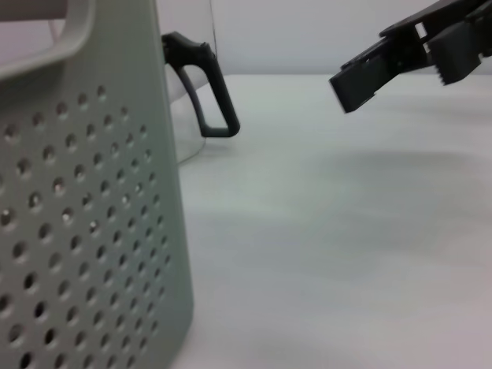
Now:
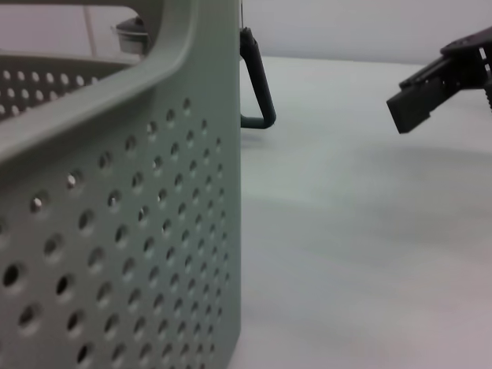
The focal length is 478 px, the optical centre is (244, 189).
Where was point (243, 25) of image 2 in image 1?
[217, 45]
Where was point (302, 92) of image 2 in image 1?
[272, 104]
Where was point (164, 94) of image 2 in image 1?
[74, 79]
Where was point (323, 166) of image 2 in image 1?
[286, 169]
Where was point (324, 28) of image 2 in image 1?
[294, 44]
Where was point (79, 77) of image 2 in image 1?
hidden
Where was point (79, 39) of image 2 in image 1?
hidden
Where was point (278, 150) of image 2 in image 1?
[244, 157]
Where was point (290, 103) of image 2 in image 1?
[259, 115]
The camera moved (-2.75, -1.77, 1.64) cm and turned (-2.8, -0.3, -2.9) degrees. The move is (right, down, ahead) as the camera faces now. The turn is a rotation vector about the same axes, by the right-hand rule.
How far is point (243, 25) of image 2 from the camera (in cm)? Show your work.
Match in image 1: (217, 45)
Lens distortion: small
Without the rotation = (217, 45) rotated by (2.8, 0.3, 2.9) degrees = (227, 18)
Parallax in x = 227 - 243 = -16 px
Pixels from centre = 227 - 244 = -17 px
Depth = (focal length * move right - pixels from centre * move ahead) / parallax = (478 * (-2.75) - (-17) * 1.64) / (-16) = (-1314.5 - (-27.88)) / (-16) = -1286.62 / (-16) = 80.4 cm
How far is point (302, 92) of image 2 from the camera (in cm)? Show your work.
Match in image 1: (272, 104)
Lens distortion: small
Without the rotation = (272, 104) rotated by (2.8, 0.3, 2.9) degrees = (280, 81)
Parallax in x = 280 - 302 = -22 px
Pixels from centre = 280 - 244 = 36 px
Depth = (focal length * move right - pixels from centre * move ahead) / parallax = (478 * (-2.75) - 36 * 1.64) / (-22) = (-1314.5 - 59.04) / (-22) = -1373.54 / (-22) = 62.4 cm
